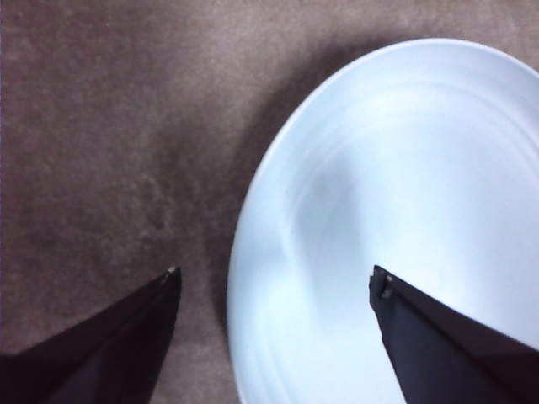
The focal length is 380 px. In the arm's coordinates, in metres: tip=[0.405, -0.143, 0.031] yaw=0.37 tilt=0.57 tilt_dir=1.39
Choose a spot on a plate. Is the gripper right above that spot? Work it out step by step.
Plate: pixel (401, 170)
Going straight down, the gripper lands at: (262, 277)
Error right in the picture ~ 0.064 m
Error up in the picture ~ 0.046 m
Picture right, in the arm's axes = (cos(yaw), sin(yaw)) = (cos(0.37), sin(0.37)) = (0.932, 0.362)
Picture up, in the arm's axes = (-sin(yaw), cos(yaw)) = (-0.362, 0.932)
Move = error right * picture right + error up * picture up = 0.064 * (0.932, 0.362) + 0.046 * (-0.362, 0.932) = (0.043, 0.066) m
New position = tip + move = (0.405, -0.143) + (0.043, 0.066) = (0.448, -0.077) m
Length of the move = sqrt(0.043**2 + 0.066**2) = 0.079 m
Lined up (within 0.02 m)? 0.079 >= 0.02, so no
